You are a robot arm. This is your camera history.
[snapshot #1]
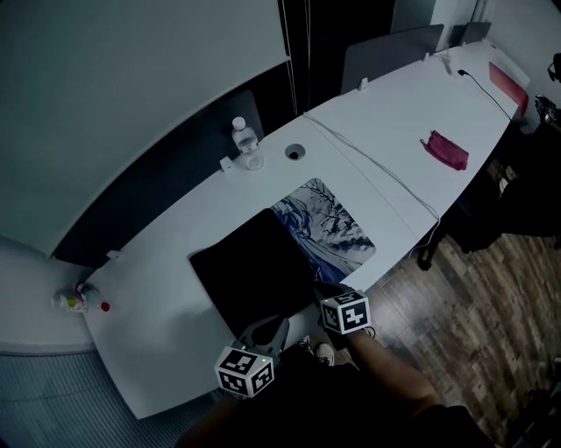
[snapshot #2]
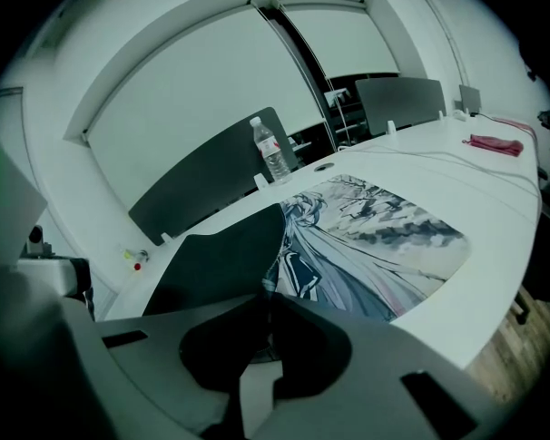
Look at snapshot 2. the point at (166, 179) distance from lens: 45 cm
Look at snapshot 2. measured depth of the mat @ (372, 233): 15 cm
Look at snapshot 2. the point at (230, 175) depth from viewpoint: 49 cm
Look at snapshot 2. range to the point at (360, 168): 30 cm
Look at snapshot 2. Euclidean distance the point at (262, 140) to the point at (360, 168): 28 cm
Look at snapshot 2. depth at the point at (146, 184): 59 cm
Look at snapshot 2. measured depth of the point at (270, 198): 40 cm
